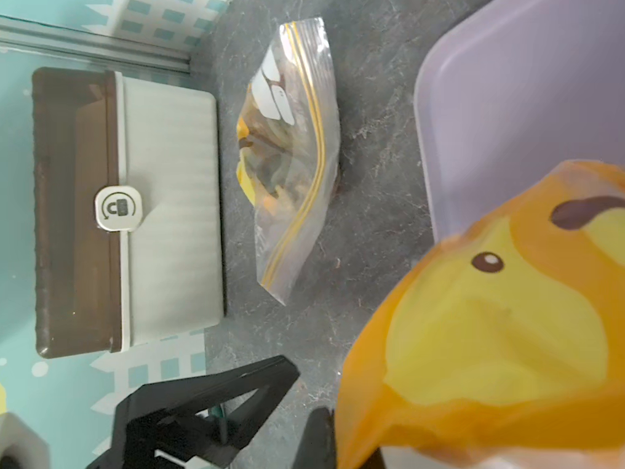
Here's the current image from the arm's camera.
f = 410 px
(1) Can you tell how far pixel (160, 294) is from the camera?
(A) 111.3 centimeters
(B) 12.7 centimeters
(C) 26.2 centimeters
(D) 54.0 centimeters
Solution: D
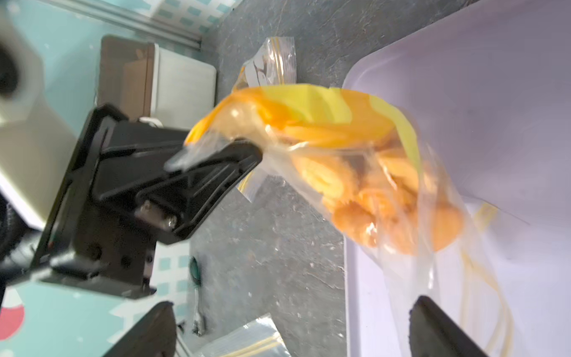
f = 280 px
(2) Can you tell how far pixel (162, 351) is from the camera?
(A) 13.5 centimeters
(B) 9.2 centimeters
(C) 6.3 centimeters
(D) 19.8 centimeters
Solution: B
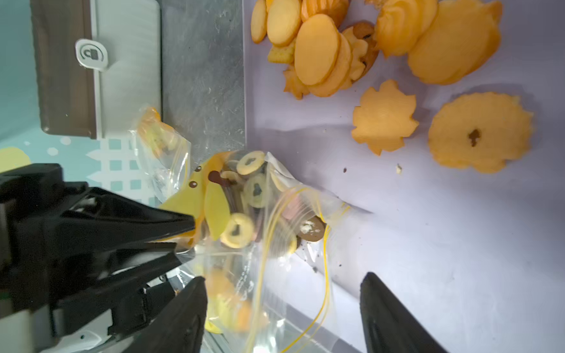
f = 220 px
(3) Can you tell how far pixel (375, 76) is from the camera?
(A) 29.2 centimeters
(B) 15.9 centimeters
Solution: B
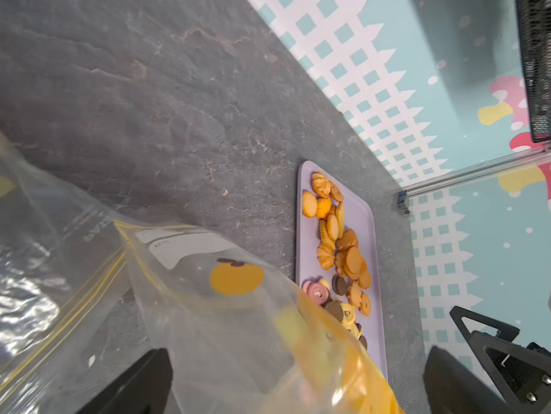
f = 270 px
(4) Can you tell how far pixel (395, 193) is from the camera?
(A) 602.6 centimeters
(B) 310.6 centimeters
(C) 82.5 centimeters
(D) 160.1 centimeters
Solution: C
